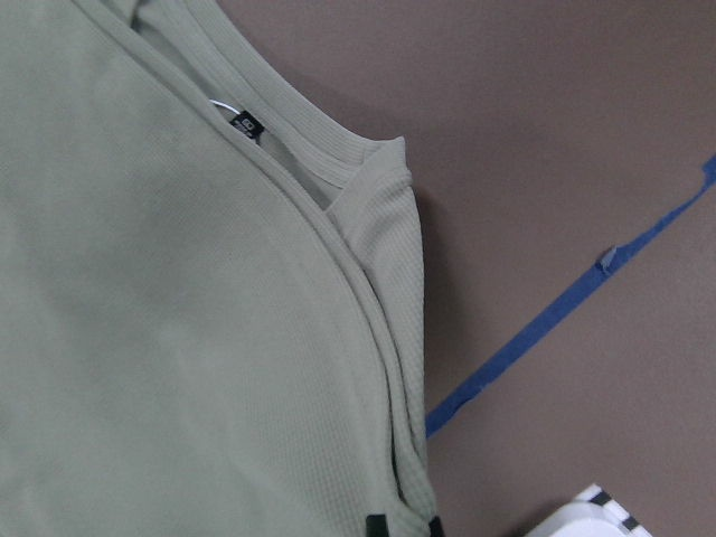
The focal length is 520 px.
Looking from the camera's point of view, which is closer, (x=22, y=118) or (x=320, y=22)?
(x=320, y=22)

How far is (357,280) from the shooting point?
239 millimetres

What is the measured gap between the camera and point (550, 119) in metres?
0.25

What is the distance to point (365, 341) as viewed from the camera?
225 mm

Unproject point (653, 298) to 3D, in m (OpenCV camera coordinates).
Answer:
(0.145, 0.015, 0.255)

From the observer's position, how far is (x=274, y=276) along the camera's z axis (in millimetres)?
257

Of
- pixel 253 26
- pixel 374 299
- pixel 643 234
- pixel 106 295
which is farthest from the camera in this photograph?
pixel 106 295

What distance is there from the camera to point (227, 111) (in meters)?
0.28

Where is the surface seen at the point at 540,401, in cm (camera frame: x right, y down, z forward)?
(9.5, 7.0, 27.0)

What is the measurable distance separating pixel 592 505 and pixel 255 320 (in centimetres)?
20.0

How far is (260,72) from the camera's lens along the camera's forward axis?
0.898 feet

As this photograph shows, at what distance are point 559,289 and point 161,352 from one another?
0.718 ft

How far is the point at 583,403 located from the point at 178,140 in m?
0.25

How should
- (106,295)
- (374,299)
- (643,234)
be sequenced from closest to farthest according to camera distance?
(374,299), (643,234), (106,295)

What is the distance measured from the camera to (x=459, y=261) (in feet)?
0.88

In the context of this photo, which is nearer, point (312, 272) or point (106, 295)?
point (312, 272)

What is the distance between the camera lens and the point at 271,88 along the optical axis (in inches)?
10.77

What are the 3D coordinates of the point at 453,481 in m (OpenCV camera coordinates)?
(0.052, 0.118, 0.285)

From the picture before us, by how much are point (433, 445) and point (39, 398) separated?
23.9 centimetres

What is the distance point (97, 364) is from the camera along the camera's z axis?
1.000ft

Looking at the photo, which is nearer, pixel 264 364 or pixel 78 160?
pixel 264 364

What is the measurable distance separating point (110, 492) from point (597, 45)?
35.5 cm

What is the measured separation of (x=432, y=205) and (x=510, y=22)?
95 mm
